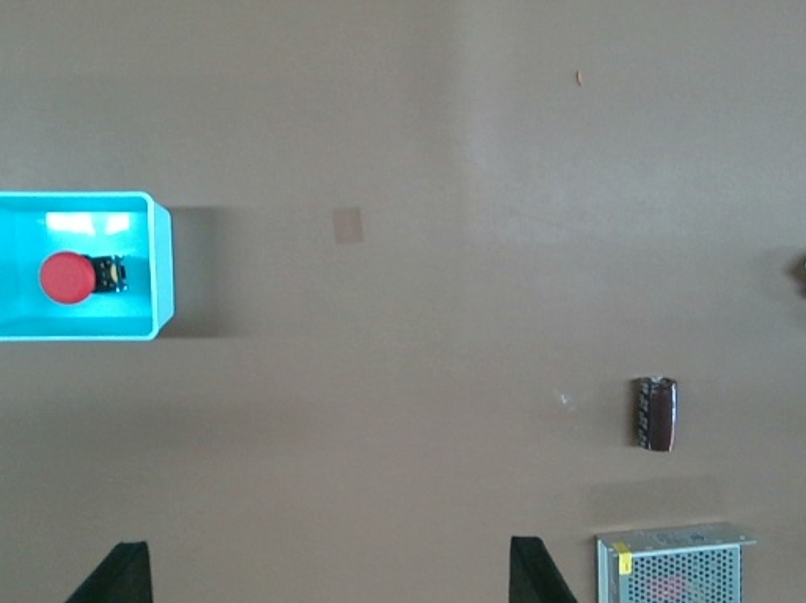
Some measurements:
- For my lab report, what is the width of the red button? No need to be exact.
- The width of the red button is 4 centimetres.
- Find the distance between the red button and the camera. No need to be exact.
- Looking through the camera, the red button is about 43 centimetres away.
